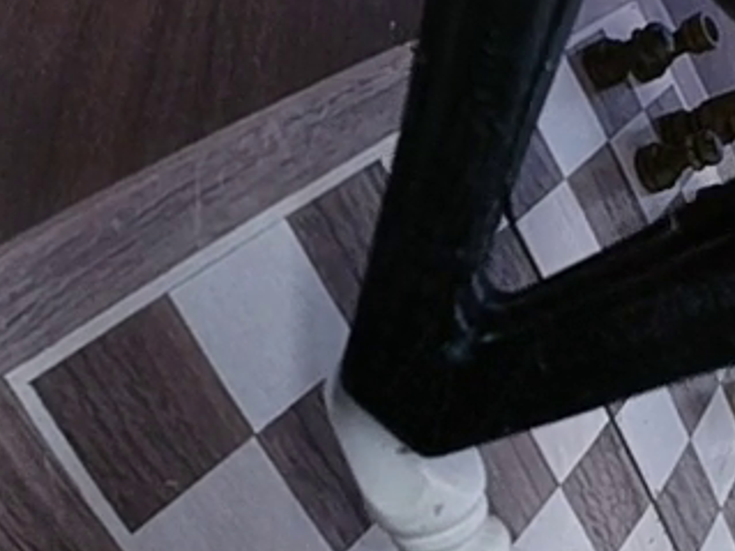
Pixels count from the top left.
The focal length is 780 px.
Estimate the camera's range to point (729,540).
23 cm
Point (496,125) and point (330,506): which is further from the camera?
point (330,506)
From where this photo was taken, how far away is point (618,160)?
23 cm
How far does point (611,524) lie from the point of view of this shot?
20 cm
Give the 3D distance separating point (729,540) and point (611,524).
7 cm
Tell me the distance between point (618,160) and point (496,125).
18 cm
